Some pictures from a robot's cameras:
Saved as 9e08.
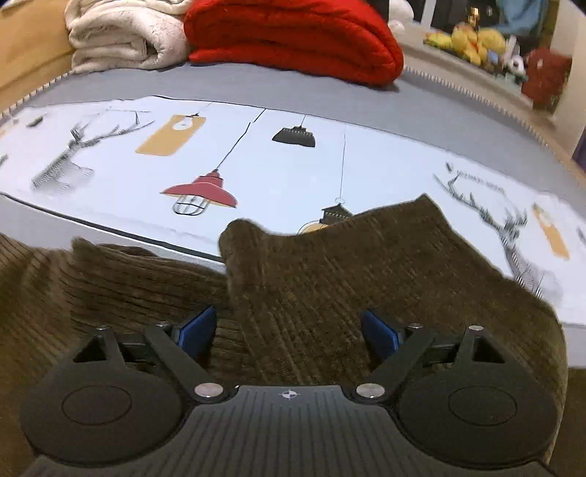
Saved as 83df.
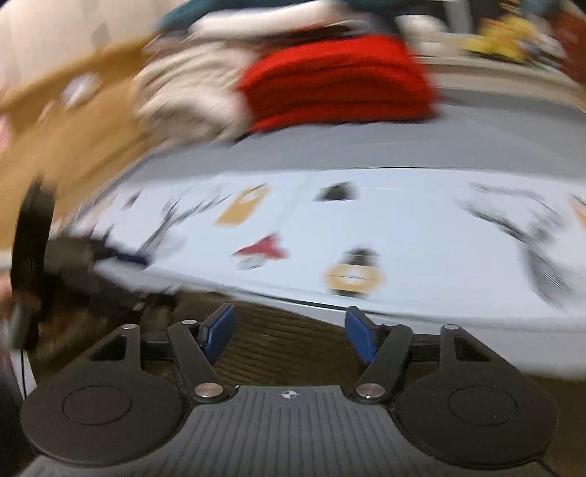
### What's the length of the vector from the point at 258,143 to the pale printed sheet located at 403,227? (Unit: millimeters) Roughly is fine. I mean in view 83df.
398

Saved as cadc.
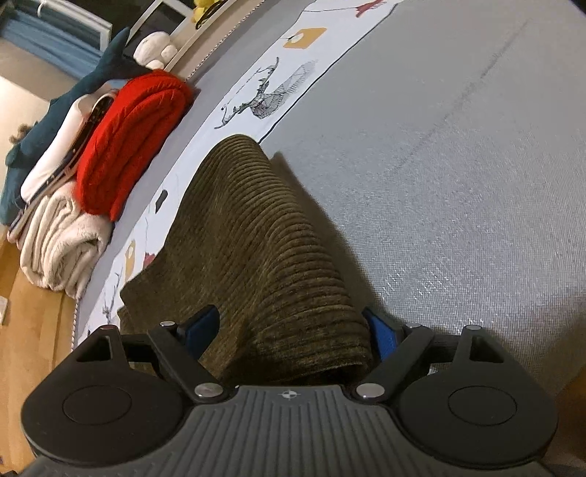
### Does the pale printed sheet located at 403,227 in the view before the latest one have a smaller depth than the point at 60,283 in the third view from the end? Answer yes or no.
No.

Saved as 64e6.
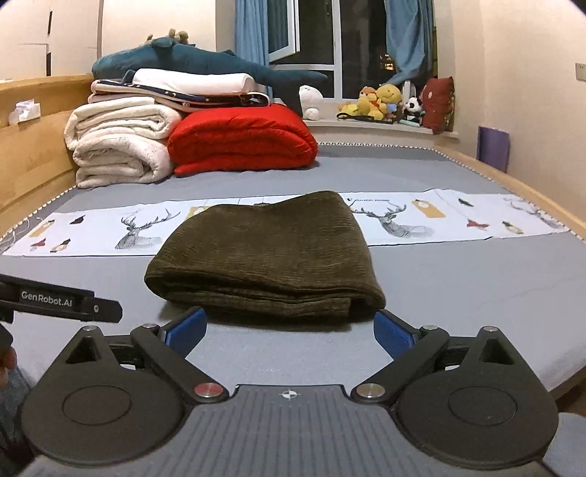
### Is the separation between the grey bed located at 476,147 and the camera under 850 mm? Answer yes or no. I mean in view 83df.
Yes.

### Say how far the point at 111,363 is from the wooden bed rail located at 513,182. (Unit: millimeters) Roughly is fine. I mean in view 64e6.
1290

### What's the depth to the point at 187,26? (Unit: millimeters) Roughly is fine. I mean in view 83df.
735

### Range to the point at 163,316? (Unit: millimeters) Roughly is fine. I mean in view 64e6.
361

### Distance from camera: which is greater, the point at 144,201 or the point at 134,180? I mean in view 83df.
point at 134,180

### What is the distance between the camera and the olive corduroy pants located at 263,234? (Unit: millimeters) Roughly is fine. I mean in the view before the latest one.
186

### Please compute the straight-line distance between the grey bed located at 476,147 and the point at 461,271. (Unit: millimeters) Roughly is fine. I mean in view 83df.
289

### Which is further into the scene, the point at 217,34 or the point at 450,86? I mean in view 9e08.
point at 450,86

